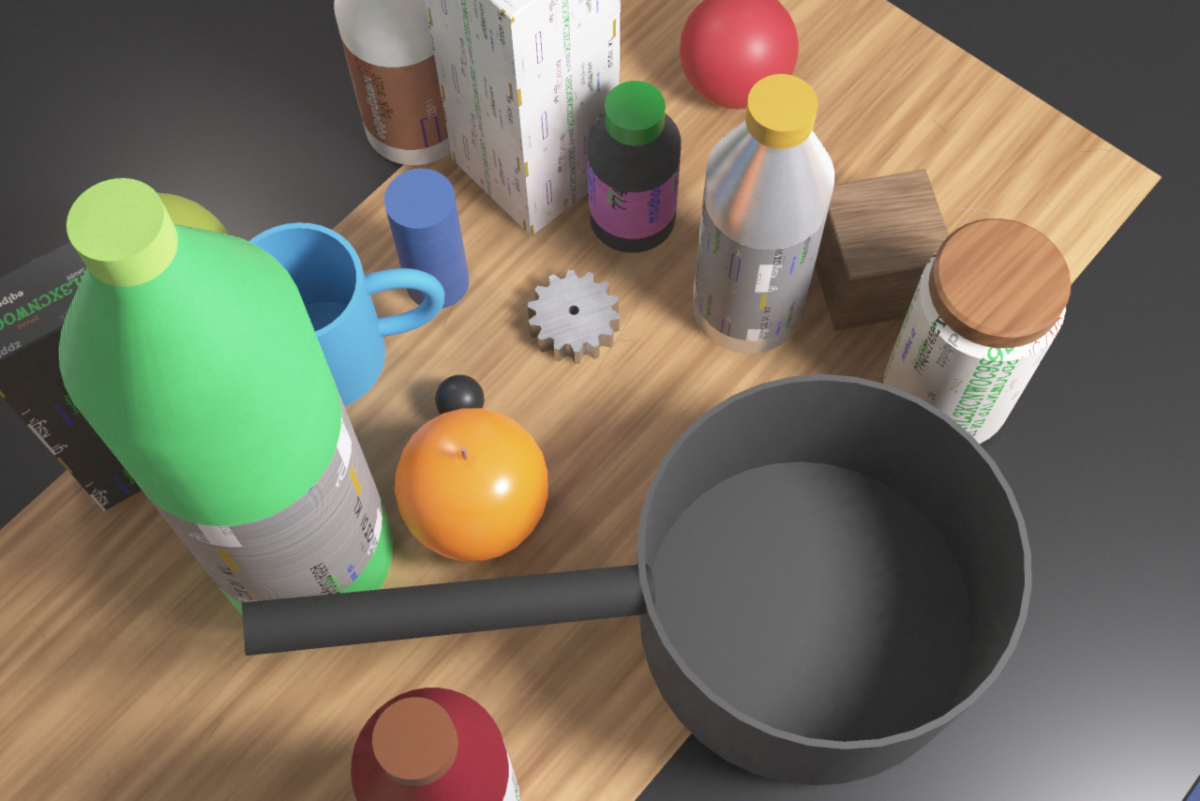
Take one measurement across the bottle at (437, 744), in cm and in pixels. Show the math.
True size ≈ 5.8 cm
Edge pixels: (355, 744), (503, 744)
Apparent size = 503 − 355 = 148 px
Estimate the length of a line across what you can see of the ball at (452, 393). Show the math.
True size ≈ 2.4 cm
Edge pixels: (435, 396), (481, 389)
Apparent size = √((481 − 435)² + (396 − 389)²) = 47 px
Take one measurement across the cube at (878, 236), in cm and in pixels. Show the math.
True size ≈ 7.6 cm
Edge pixels: (868, 179), (894, 318)
Apparent size = √((894 − 868)² + (318 − 179)²) = 141 px
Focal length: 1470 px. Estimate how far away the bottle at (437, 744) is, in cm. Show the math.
Depth = focal length × true size / apparent size = 1470 × 5.8 / 148 = 57.6 cm
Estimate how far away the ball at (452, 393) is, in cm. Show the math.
Depth = focal length × true size / apparent size = 1470 × 2.4 / 47 = 75.1 cm
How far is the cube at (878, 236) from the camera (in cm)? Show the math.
Depth = focal length × true size / apparent size = 1470 × 7.6 / 141 = 79.2 cm
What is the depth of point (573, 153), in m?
0.777
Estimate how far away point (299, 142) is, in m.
0.842
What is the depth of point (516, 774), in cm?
68.8
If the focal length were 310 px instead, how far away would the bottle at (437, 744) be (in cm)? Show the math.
Depth = focal length × true size / apparent size = 310 × 5.8 / 148 = 12.1 cm
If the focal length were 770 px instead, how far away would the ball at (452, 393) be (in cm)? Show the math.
Depth = focal length × true size / apparent size = 770 × 2.4 / 47 = 39.3 cm
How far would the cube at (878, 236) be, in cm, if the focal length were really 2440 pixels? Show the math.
Depth = focal length × true size / apparent size = 2440 × 7.6 / 141 = 131.5 cm
